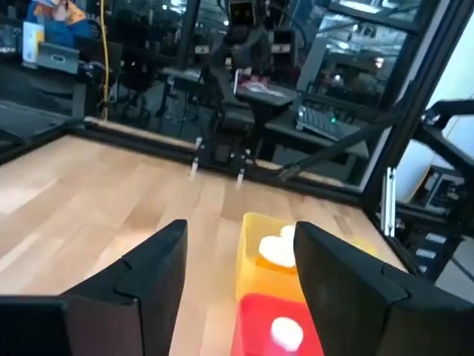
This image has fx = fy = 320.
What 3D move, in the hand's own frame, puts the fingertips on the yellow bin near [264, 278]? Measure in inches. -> 1.7 in to the right / 6.2 in down / 7.4 in forward
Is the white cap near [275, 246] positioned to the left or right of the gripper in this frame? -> Right
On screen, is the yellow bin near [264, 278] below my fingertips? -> Yes
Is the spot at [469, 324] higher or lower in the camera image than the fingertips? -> Lower
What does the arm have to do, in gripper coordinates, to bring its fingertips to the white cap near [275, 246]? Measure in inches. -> 2.5 in to the right / 5.8 in down / 9.2 in forward
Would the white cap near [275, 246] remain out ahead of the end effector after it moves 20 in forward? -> No
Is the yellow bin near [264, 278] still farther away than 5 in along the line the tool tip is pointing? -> Yes
